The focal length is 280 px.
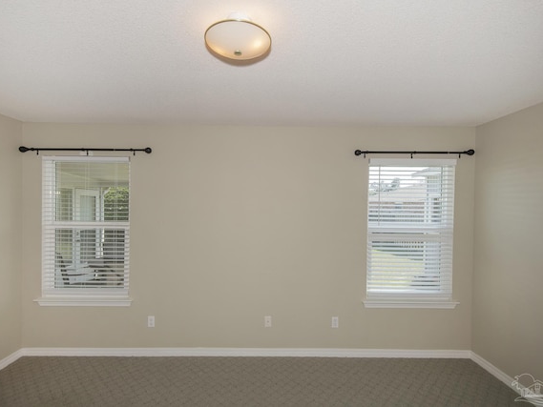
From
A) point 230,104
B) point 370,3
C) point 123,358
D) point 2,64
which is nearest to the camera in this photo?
point 370,3

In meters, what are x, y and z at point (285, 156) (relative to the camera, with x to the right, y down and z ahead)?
(0.16, -0.52, 3.20)

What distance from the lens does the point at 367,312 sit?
3.23 m

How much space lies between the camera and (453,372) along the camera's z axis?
2953 mm

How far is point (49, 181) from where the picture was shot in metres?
3.07

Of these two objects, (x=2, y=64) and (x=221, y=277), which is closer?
(x=2, y=64)

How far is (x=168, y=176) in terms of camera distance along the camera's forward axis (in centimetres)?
313

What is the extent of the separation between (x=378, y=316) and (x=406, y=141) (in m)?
1.99

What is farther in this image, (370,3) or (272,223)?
(272,223)

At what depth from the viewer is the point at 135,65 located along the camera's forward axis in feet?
5.91

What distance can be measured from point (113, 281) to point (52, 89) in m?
2.02

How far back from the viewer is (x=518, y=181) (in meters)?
2.71

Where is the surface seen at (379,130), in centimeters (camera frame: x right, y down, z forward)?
(120, -82, 322)

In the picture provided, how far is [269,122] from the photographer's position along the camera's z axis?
3056 mm

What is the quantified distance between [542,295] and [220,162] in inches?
125

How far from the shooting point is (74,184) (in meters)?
3.10

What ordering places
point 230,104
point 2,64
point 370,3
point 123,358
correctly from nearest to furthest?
point 370,3 → point 2,64 → point 230,104 → point 123,358

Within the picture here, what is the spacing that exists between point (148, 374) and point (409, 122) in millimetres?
3717

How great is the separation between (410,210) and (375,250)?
0.60 meters

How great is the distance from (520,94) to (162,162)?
10.8 ft

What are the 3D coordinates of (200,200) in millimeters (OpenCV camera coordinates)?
(-793, -31, 3155)

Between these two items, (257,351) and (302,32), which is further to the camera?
(257,351)

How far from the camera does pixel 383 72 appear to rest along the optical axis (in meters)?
1.93
